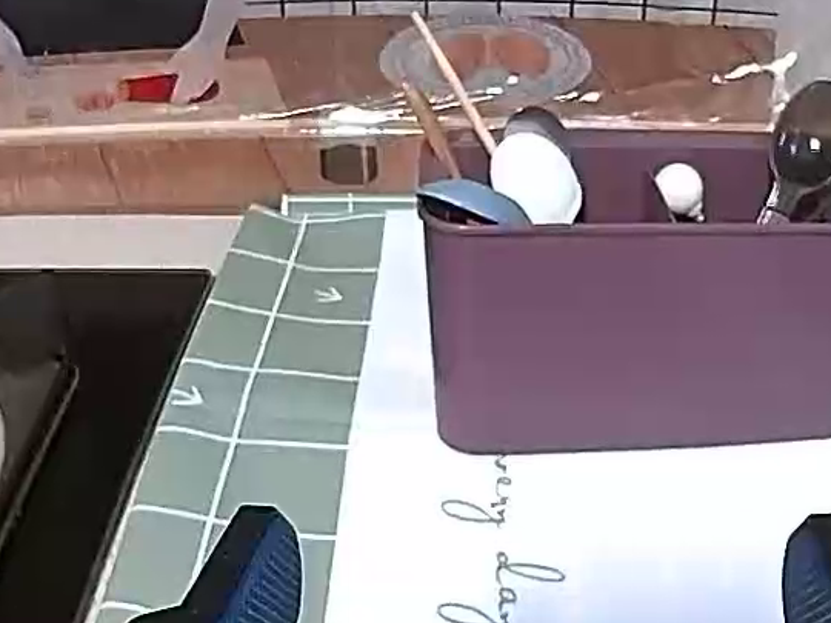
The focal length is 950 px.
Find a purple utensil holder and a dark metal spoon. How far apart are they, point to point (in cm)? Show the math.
Purple utensil holder: at (631, 328), depth ~ 35.6 cm
Dark metal spoon: at (811, 134), depth ~ 39.3 cm
Difference in the image plane ~ 11.5 cm
Depth difference = 39.3 - 35.6 = 3.7 cm
Straight-line distance = sqrt(difference in the image plane**2 + depth difference**2) = sqrt(11.5**2 + 3.7**2) = 12.1 cm
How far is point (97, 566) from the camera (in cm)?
31.1
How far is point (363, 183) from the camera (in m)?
0.55
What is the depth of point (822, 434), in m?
0.40
